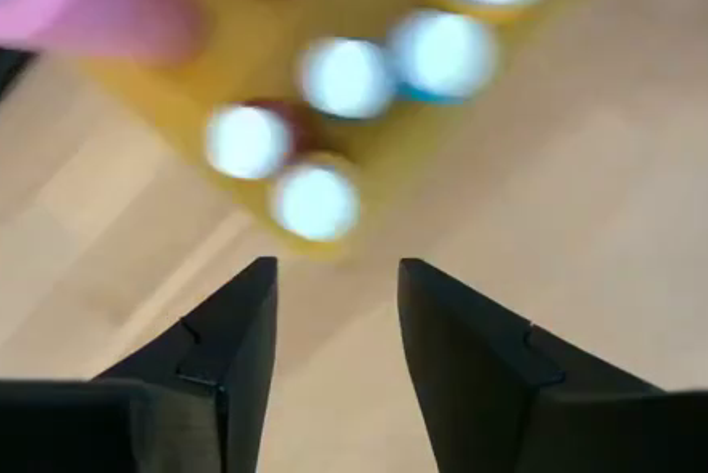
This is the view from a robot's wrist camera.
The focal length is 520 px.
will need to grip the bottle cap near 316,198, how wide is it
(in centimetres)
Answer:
3.2 centimetres
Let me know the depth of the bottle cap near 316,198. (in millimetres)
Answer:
187 millimetres
